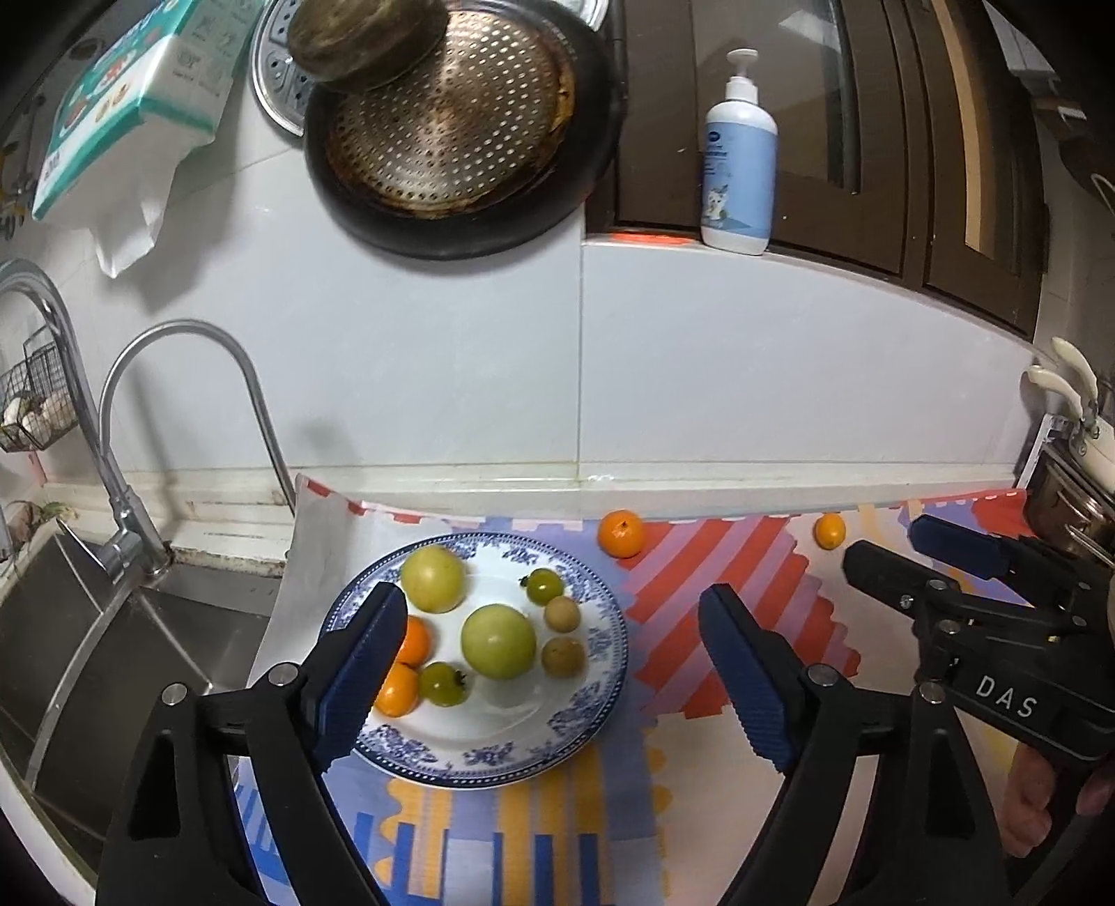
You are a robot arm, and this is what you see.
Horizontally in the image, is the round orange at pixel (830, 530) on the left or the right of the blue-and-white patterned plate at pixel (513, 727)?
right

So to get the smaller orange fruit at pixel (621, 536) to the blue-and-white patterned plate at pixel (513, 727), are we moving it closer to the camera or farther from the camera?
closer

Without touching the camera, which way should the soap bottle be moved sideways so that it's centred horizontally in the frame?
left

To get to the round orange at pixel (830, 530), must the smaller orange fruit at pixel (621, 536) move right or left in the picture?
right

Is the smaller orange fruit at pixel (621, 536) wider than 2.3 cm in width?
yes

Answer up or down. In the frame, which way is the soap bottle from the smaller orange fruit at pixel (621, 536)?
up

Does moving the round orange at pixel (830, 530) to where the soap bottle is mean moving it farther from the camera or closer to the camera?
closer

